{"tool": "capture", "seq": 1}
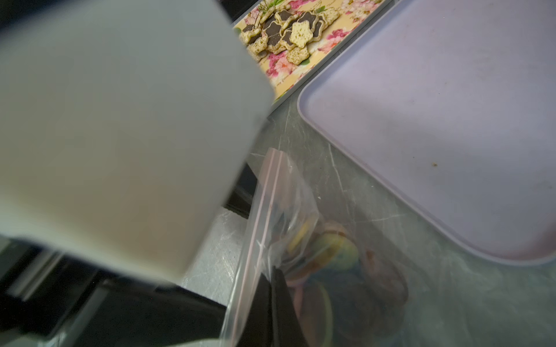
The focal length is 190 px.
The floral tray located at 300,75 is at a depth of 26.2 centimeters.
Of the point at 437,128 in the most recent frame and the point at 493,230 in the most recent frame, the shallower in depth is the point at 493,230 in the most recent frame.
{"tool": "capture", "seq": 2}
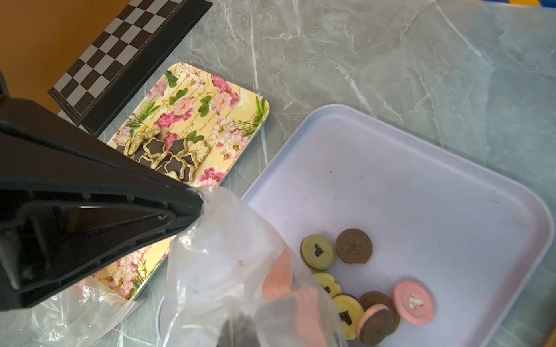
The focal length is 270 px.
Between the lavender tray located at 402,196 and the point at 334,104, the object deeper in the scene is the point at 334,104.
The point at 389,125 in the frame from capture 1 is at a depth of 19.0 centimeters.
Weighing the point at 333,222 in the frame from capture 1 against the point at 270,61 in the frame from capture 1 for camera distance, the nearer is the point at 333,222 in the frame from capture 1.
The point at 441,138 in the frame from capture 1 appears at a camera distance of 16.8 centimeters.
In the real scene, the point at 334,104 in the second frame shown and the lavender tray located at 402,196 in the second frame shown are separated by 12.2 centimeters, point to point.
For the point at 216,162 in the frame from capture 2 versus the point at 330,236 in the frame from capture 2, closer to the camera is the point at 330,236 in the frame from capture 2.
